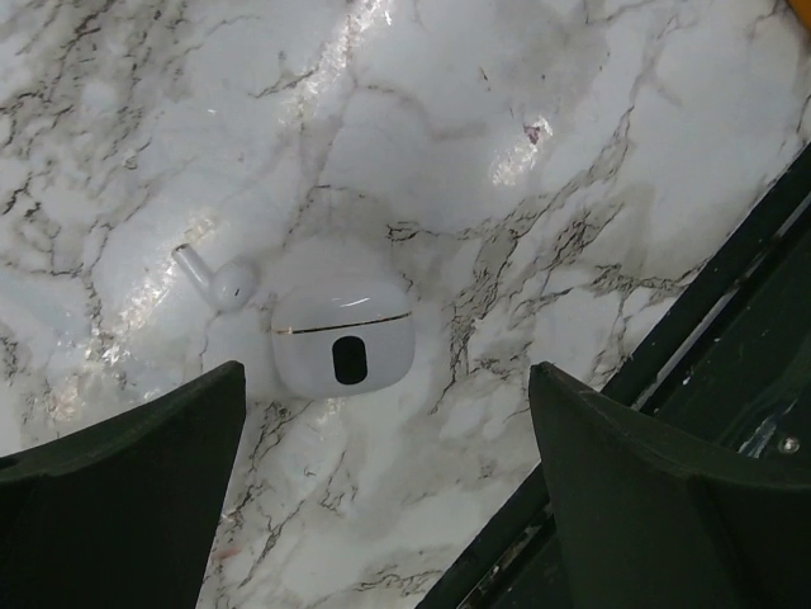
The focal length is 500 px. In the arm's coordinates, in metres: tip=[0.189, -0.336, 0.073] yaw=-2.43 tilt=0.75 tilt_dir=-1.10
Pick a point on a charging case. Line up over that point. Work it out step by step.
Charging case: at (342, 330)
Where the gripper would land: (370, 346)
Error right in the image ≈ -0.010 m
Error up in the image ≈ 0.007 m
Image right, in the arm's axes = (cos(yaw), sin(yaw)) = (cos(-2.43), sin(-2.43)) = (-0.757, -0.653)
Image up, in the arm's axes = (-sin(yaw), cos(yaw)) = (0.653, -0.757)
Move = error right × image right + error up × image up = -0.010 × (-0.757, -0.653) + 0.007 × (0.653, -0.757) = (0.012, 0.001) m
Goal = tip + move = (0.189, -0.336) + (0.012, 0.001) = (0.201, -0.335) m
Distance to move = √(0.012² + 0.001²) = 0.012 m
Lined up already (within 0.02 m)? 0.012 < 0.02, so yes
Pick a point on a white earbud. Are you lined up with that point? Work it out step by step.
White earbud: at (226, 288)
Where the gripper would land: (370, 346)
Error right in the image ≈ -0.051 m
Error up in the image ≈ 0.022 m
Image right, in the arm's axes = (cos(yaw), sin(yaw)) = (cos(-2.43), sin(-2.43)) = (-0.757, -0.653)
Image up, in the arm's axes = (-sin(yaw), cos(yaw)) = (0.653, -0.757)
Move = error right × image right + error up × image up = -0.051 × (-0.757, -0.653) + 0.022 × (0.653, -0.757) = (0.053, 0.017) m
Goal = tip + move = (0.189, -0.336) + (0.053, 0.017) = (0.242, -0.319) m
Distance to move = √(0.053² + 0.017²) = 0.056 m
Lined up (within 0.02 m)? 0.056 ≥ 0.02, so no
